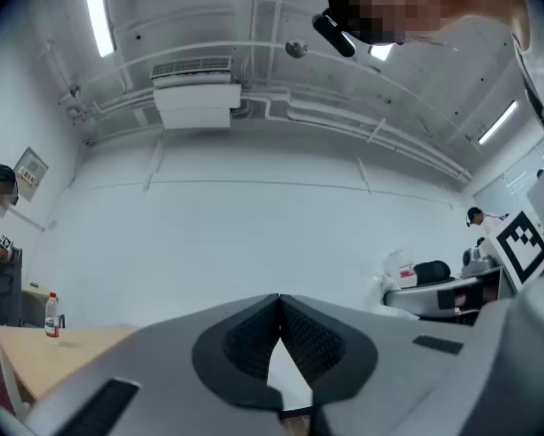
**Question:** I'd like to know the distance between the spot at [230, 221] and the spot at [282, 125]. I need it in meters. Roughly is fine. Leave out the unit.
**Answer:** 1.69

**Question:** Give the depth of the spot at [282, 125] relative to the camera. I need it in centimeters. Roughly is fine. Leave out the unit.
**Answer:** 207

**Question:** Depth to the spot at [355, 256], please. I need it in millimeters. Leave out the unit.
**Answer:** 1322

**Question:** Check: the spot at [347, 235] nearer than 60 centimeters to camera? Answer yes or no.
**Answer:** no

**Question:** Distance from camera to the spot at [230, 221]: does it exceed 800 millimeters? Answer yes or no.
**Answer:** yes

